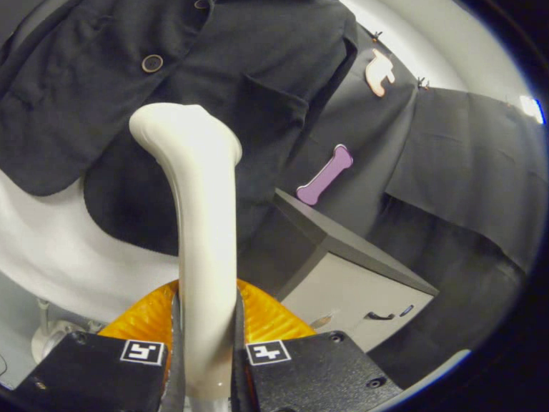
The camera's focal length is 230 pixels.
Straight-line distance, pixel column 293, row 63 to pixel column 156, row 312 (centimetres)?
29.2
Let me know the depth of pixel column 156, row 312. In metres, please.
0.089
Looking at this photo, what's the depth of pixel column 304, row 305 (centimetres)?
22.1
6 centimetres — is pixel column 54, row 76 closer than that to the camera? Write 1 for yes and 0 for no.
0
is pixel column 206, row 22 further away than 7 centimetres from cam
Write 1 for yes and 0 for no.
1
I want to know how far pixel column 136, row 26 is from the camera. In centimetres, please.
12.4
